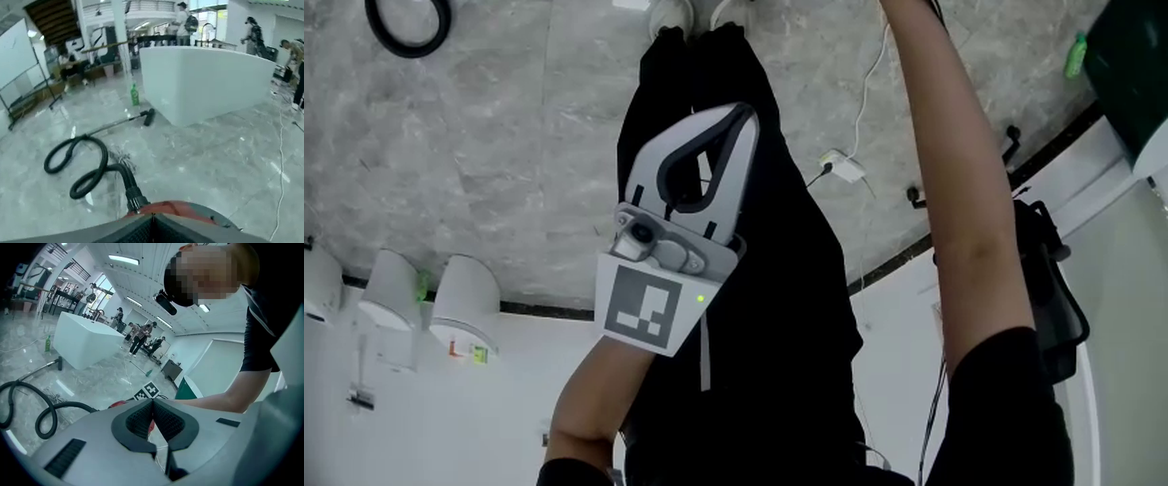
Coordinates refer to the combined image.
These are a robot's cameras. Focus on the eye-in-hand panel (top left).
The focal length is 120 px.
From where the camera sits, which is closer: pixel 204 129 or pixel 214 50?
pixel 214 50

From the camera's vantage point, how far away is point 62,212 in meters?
0.47

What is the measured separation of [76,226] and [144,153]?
1.956ft

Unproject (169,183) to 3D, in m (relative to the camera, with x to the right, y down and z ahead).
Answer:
(0.096, 0.330, 0.583)

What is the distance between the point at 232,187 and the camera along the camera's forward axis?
51.2cm

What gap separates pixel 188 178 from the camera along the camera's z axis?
598 mm

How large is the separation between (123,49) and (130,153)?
10.906ft

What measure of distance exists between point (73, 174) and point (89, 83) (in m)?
2.84

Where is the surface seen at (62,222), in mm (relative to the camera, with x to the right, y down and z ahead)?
(-502, 512, 421)

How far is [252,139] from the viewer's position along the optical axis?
0.80 metres

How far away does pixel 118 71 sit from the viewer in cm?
344.6

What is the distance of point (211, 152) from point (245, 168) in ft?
0.80

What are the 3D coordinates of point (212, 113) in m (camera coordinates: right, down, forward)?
(0.533, -0.088, 1.042)

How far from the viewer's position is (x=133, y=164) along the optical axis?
729mm

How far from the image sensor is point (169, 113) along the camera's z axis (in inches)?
40.54

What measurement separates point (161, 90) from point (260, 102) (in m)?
1.32

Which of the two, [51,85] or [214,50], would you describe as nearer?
[214,50]

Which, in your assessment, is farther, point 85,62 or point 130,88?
point 85,62

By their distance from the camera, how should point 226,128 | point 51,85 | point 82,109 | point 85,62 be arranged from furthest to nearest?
point 85,62, point 51,85, point 82,109, point 226,128

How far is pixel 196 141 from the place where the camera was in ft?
2.74

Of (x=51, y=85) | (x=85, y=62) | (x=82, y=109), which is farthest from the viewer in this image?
(x=85, y=62)

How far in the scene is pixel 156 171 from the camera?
66.3 cm

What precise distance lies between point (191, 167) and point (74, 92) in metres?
2.82
